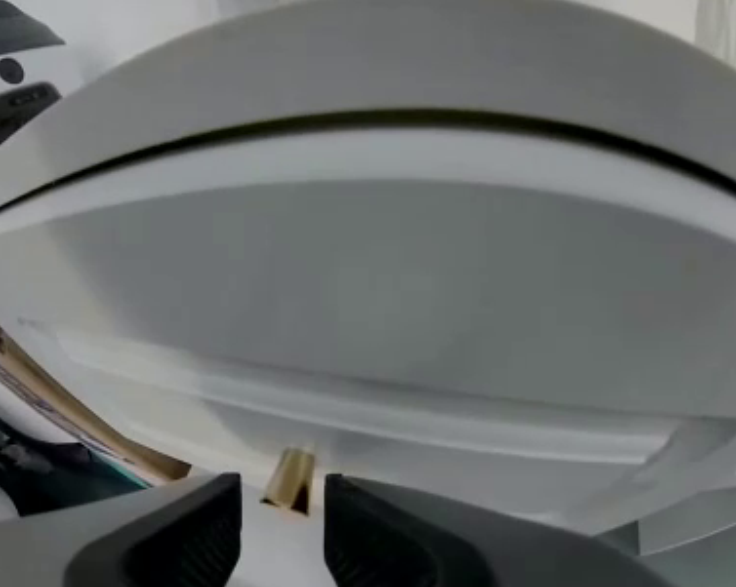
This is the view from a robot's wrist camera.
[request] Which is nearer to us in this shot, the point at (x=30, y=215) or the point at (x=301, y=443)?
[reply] point at (x=30, y=215)
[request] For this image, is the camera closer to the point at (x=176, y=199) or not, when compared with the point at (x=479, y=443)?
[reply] yes
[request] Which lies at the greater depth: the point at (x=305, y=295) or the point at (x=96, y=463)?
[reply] point at (x=96, y=463)
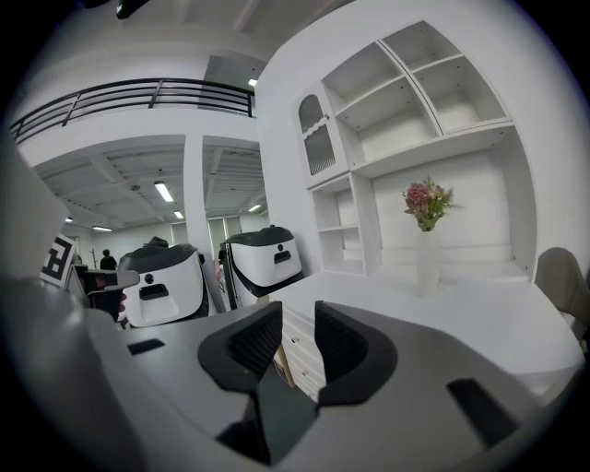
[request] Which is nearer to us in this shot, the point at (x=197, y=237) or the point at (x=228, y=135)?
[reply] point at (x=197, y=237)
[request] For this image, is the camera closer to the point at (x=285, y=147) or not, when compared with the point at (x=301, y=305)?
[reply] no
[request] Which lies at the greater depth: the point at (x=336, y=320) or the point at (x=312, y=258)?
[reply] point at (x=312, y=258)
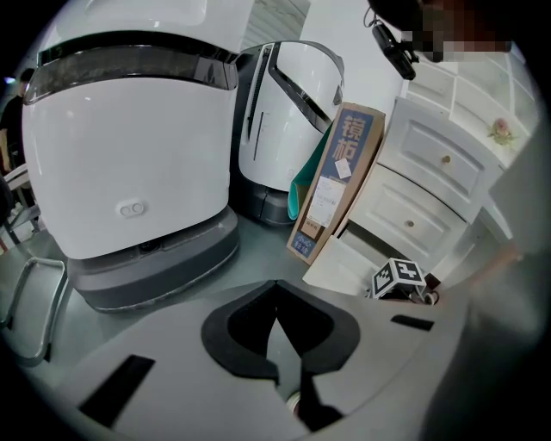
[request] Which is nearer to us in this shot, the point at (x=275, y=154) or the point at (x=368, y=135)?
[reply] point at (x=368, y=135)
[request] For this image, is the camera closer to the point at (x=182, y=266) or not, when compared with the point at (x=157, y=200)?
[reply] no
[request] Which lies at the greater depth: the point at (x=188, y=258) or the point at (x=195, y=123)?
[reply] point at (x=188, y=258)
